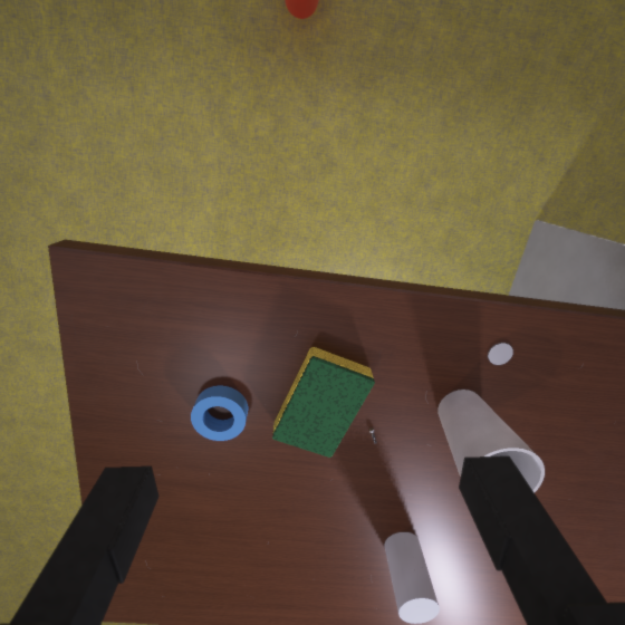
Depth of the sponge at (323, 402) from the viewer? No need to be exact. 373 mm.
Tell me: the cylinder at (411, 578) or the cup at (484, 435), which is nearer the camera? The cup.
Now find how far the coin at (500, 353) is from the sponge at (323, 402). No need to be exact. 187 mm.
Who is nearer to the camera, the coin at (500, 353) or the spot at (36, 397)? The coin at (500, 353).
